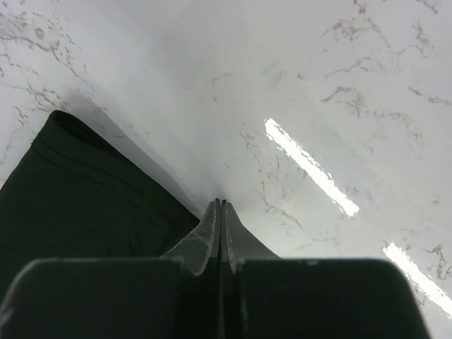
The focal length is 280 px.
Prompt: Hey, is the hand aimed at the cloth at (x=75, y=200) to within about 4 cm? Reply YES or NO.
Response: NO

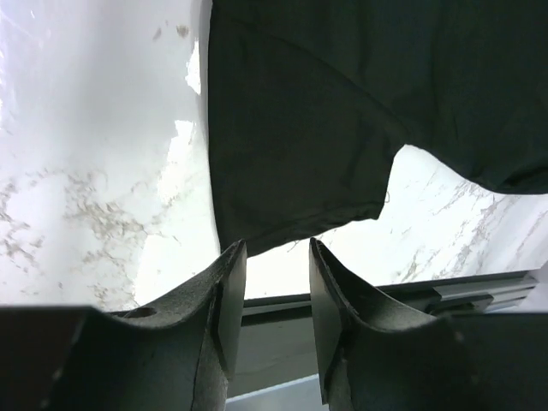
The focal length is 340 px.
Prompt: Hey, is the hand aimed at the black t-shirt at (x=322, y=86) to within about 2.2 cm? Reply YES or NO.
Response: NO

